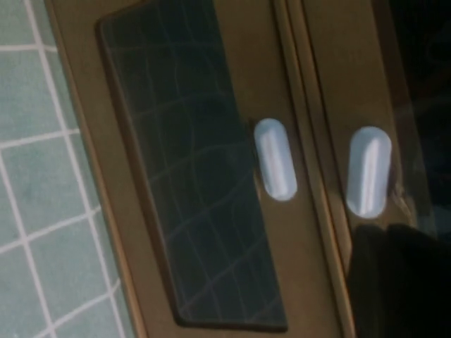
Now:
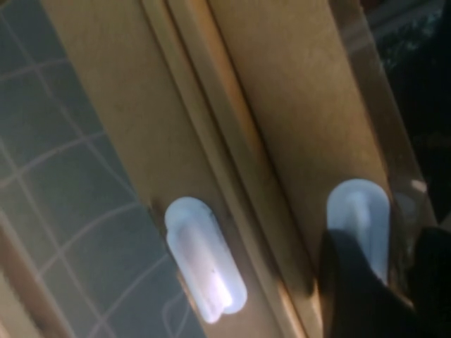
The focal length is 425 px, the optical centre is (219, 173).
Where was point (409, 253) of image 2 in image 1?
moved
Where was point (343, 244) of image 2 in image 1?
on the gripper
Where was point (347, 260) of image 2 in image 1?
on the gripper
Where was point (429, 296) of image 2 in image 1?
on the gripper
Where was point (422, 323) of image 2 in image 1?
on the gripper
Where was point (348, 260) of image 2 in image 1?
on the gripper
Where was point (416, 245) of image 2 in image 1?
on the gripper
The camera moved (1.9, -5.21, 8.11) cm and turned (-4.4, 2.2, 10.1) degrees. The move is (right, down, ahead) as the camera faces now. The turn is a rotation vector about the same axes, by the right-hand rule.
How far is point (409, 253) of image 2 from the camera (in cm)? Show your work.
Same point in image 1: it moved, so can't triangulate
Depth by eye ≈ 11.4 cm
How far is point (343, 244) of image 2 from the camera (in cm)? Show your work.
Same point in image 1: it moves with the camera, so can't triangulate
Depth by eye ≈ 9.8 cm
